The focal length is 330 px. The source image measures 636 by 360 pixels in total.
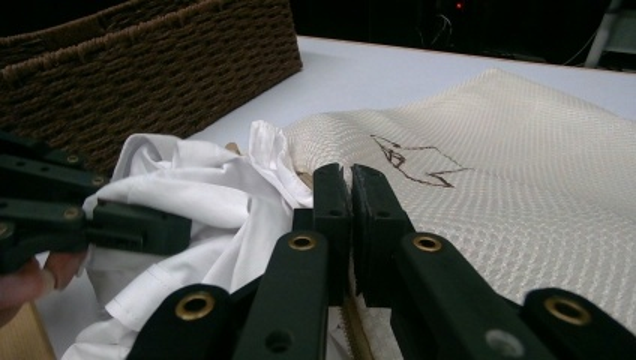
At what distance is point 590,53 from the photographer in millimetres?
1276

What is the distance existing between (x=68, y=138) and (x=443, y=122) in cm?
34.5

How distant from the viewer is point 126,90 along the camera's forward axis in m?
0.313

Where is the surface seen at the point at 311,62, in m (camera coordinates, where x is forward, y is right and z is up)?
(0.489, -0.009, 0.176)

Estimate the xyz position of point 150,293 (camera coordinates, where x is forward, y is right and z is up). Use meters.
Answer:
(0.128, -0.066, -0.045)

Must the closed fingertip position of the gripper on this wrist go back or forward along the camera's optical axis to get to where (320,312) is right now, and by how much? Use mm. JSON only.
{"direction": "back", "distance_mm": 58}

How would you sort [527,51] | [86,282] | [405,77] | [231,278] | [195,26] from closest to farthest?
[231,278]
[86,282]
[195,26]
[405,77]
[527,51]

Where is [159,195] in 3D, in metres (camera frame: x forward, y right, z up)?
(0.143, -0.069, -0.007)

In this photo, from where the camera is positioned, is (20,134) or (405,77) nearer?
(20,134)

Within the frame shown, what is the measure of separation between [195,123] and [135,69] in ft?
0.269

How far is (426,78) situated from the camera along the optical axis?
39.0 centimetres

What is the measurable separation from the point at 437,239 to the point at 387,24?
1757 mm

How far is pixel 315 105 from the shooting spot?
382 millimetres

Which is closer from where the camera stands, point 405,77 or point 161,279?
point 161,279

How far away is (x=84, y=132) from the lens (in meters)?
0.301

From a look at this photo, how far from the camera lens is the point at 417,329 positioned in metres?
0.065

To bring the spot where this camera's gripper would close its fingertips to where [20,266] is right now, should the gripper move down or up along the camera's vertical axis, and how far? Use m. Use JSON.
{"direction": "down", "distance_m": 0.022}

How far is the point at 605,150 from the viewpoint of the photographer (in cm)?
23.8

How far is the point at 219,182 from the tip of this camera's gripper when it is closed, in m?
0.072

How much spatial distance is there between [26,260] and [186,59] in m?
0.285

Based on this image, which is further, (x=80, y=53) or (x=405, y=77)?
(x=405, y=77)

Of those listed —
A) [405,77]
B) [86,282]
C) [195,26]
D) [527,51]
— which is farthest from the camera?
[527,51]

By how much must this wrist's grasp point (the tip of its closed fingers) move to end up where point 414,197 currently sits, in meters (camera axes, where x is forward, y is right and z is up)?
(0.101, 0.055, -0.005)

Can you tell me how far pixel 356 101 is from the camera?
37.5 cm

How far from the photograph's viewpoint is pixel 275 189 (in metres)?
0.154
